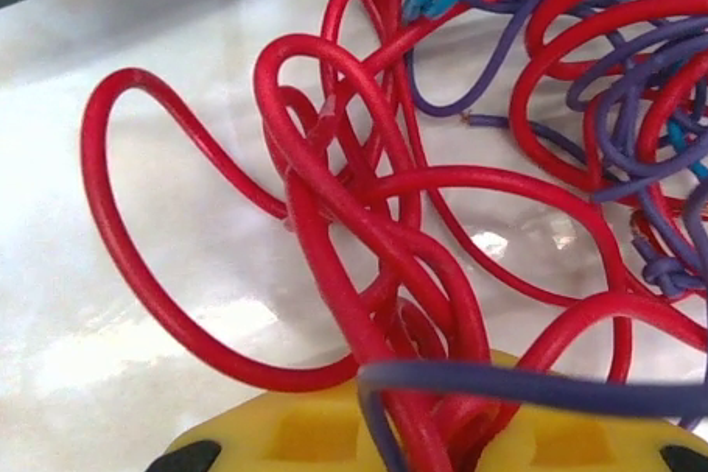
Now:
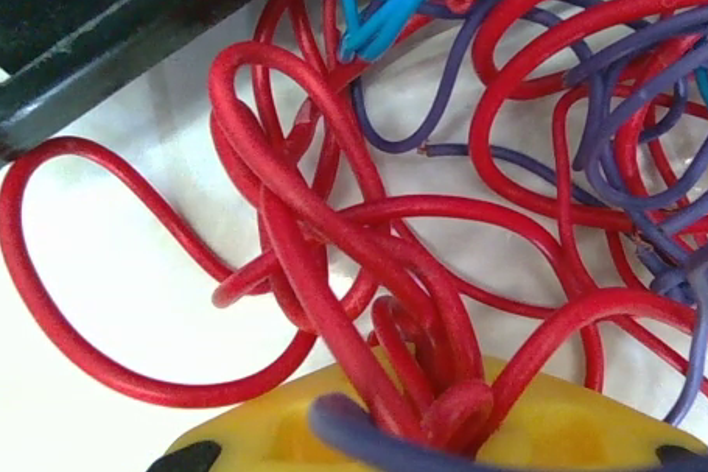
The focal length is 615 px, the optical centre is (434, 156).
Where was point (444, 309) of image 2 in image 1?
moved
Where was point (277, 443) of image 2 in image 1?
on the gripper
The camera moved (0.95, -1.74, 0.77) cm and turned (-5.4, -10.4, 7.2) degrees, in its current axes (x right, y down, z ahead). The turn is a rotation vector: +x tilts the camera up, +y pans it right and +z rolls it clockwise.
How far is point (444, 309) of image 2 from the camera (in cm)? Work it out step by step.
Match in image 1: it moved, so can't triangulate
Estimated depth: about 7.4 cm
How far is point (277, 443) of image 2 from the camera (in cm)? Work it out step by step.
Match in image 1: it moves with the camera, so can't triangulate
Estimated depth: about 6.5 cm
